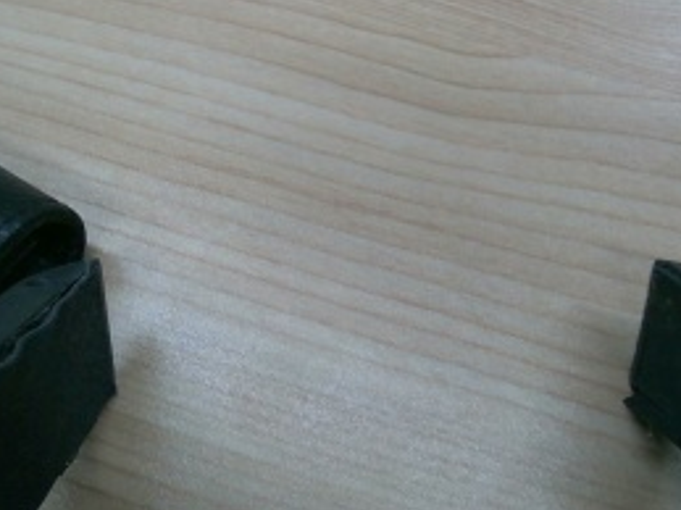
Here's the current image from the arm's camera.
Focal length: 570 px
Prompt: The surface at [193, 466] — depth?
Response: ~3.7 in

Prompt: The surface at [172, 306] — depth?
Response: ~4.1 in

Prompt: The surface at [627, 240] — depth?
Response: ~4.4 in

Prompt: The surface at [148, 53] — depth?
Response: ~5.1 in

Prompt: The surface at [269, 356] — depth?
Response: ~4.0 in

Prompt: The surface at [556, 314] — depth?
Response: ~4.2 in

